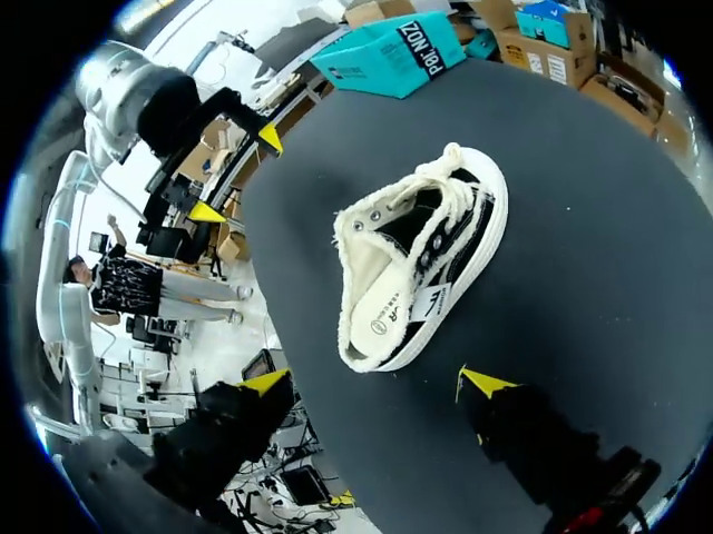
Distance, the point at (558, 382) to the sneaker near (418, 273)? 0.174 meters
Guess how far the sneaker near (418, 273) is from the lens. 0.163 meters
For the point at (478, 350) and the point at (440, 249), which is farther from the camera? the point at (478, 350)
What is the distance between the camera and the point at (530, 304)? 0.187 meters
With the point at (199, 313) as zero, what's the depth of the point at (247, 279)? 0.367 meters
